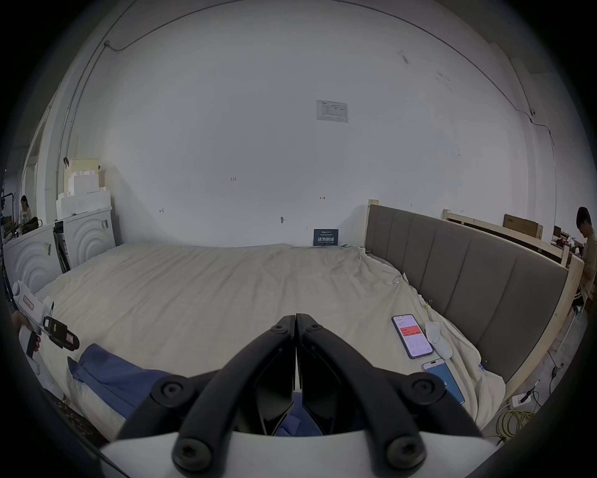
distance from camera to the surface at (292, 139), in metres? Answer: about 1.057 metres
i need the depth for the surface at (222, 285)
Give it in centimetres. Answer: about 64.5 centimetres
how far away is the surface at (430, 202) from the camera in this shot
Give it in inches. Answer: about 47.6 inches
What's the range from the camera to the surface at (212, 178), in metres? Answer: about 1.093 metres
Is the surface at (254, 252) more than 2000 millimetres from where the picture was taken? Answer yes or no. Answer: no
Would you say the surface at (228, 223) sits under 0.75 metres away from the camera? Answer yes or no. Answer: no
